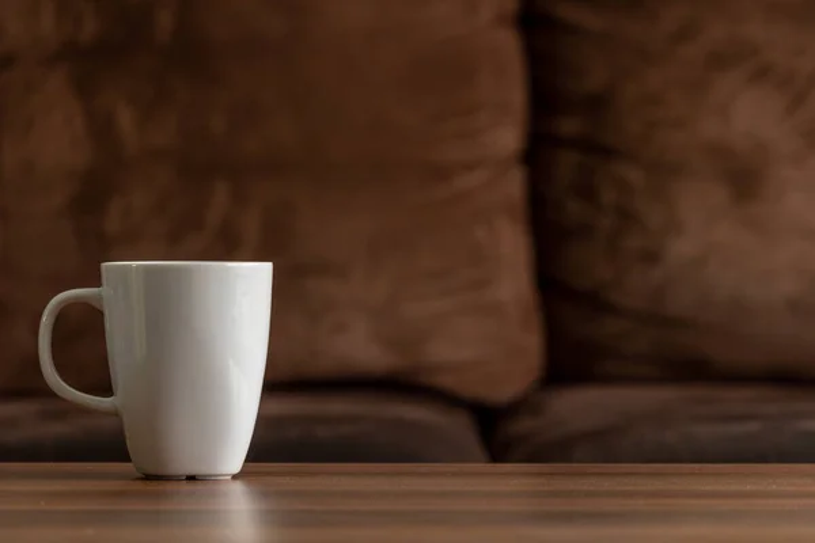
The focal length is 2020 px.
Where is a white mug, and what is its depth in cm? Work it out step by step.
Pixel: (178, 360)
Endpoints: (156, 262), (203, 477)
Size in pixels = √((203 − 156)² + (477 − 262)²) = 220 px
Real size ≈ 10.9 cm
Distance = focal length × real size ÷ size in pixels = 2020 × 10.9 ÷ 220 = 100.1 cm
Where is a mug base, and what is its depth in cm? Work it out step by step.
Pixel: (186, 477)
Endpoints: (141, 474), (231, 477)
Size in pixels = √((231 − 141)² + (477 − 474)²) = 90 px
Real size ≈ 4.5 cm
Distance = focal length × real size ÷ size in pixels = 2020 × 4.5 ÷ 90 = 101.0 cm
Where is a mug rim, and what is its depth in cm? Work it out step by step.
Pixel: (186, 264)
Endpoints: (102, 264), (273, 264)
Size in pixels = 273 − 102 = 171 px
Real size ≈ 8.4 cm
Distance = focal length × real size ÷ size in pixels = 2020 × 8.4 ÷ 171 = 99.2 cm
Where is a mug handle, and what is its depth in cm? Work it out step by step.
Pixel: (49, 360)
Endpoints: (60, 293), (78, 403)
Size in pixels = √((78 − 60)² + (403 − 293)²) = 111 px
Real size ≈ 5.7 cm
Distance = focal length × real size ÷ size in pixels = 2020 × 5.7 ÷ 111 = 103.7 cm
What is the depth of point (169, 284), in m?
0.983
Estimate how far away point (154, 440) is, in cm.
100.0
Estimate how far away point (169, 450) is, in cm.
100.0
